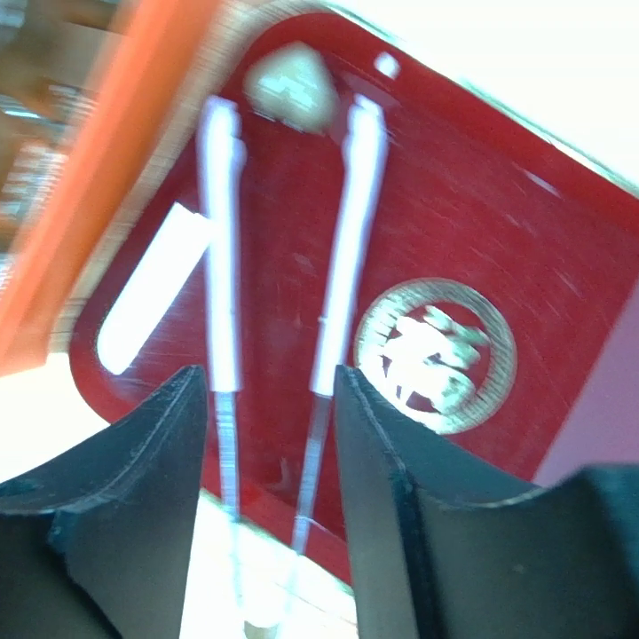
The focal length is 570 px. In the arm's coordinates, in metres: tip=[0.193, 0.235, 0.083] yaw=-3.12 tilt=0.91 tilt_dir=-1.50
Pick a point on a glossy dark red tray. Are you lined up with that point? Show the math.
Glossy dark red tray: at (622, 351)
Going straight down, the gripper lands at: (282, 367)
Gap right in the picture: about 0.123 m
Gap up in the picture: about 0.005 m
Picture right, in the arm's axes = (cos(yaw), sin(yaw)) = (cos(-3.12), sin(-3.12)) = (-1.000, -0.022)
Picture up, in the arm's axes = (-sin(yaw), cos(yaw)) = (0.022, -1.000)
Move = gap right * picture right + gap up * picture up = 0.123 * (-1.000, -0.022) + 0.005 * (0.022, -1.000) = (-0.123, -0.008) m
Goal = tip + move = (0.193, 0.235) + (-0.123, -0.008) = (0.070, 0.227) m
Distance to move = sqrt((-0.123)^2 + (-0.008)^2) = 0.123 m
Lined up (within 0.02 m)? 0.123 >= 0.02, so no
